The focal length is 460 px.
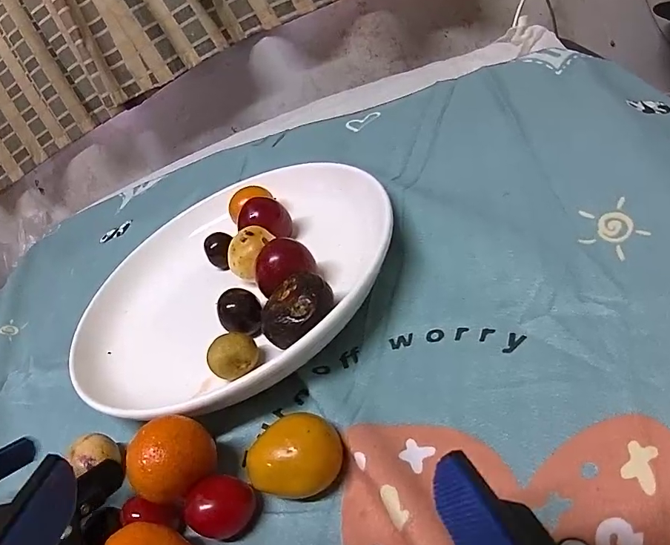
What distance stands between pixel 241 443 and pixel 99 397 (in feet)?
0.348

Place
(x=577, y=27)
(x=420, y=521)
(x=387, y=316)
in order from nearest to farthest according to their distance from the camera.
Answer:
(x=420, y=521), (x=387, y=316), (x=577, y=27)

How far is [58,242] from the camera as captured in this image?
0.624 meters

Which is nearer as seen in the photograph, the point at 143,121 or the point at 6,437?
the point at 6,437

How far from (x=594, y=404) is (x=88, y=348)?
0.333 metres

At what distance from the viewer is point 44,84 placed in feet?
2.843

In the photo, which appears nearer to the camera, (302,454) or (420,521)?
(420,521)

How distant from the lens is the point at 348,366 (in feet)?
0.784

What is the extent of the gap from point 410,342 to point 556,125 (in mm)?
225

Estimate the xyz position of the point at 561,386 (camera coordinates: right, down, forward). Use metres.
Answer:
(0.100, 0.045, 0.176)

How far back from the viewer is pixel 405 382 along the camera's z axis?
0.709 ft

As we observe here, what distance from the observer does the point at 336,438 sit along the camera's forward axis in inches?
7.29

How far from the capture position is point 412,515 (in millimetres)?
149

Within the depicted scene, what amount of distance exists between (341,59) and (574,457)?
1016 mm

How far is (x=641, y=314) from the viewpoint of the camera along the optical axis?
0.586 ft

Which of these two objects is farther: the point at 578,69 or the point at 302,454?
the point at 578,69

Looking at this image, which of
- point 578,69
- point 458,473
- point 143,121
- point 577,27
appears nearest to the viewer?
point 458,473

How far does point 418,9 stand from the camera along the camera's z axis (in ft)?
2.969

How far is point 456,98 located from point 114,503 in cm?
45.0

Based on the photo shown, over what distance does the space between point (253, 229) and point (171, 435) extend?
163 millimetres

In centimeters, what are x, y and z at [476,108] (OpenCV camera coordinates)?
(13.6, -15.5, 39.7)

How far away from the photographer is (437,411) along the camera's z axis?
19.5 centimetres

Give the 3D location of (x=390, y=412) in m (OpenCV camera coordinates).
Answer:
(0.027, 0.064, 0.205)
